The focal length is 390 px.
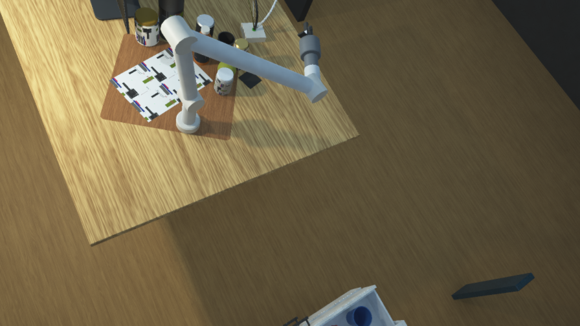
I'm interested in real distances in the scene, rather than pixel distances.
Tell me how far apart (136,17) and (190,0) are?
32.8 cm

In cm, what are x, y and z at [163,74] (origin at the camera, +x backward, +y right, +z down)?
(-143.7, -46.8, -32.9)

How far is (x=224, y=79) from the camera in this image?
1.39 meters

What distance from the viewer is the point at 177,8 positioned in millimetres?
1361

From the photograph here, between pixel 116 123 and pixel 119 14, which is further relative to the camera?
pixel 119 14

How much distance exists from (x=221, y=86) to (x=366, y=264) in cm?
145.0

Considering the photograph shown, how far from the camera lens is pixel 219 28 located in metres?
1.60

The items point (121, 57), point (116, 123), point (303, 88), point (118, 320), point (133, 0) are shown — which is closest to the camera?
point (303, 88)

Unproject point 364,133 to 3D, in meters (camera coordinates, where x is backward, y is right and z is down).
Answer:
(-2.711, 0.517, -0.206)

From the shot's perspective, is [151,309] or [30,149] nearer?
[151,309]

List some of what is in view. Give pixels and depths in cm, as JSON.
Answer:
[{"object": "jar", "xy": [223, 81], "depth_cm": 139.0}, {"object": "tile", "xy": [250, 79], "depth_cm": 153.6}]

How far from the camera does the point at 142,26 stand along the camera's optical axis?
1.37 meters

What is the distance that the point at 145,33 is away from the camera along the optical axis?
139.5 cm

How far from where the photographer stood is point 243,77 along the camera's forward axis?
5.024 ft

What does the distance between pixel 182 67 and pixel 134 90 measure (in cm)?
43.9

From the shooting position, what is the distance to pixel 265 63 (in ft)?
3.48

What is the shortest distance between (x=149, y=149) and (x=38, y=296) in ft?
3.51

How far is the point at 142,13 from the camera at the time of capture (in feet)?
4.50
